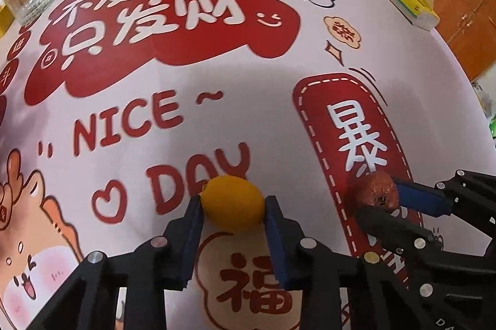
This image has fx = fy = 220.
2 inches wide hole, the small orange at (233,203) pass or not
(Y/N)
Y
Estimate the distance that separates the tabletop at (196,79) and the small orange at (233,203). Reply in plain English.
The direct distance between the tabletop at (196,79) and the small orange at (233,203) works out to 4.0 inches.
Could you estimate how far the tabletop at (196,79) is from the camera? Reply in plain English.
From the viewpoint of this photo, the tabletop at (196,79) is 6.3 inches away.
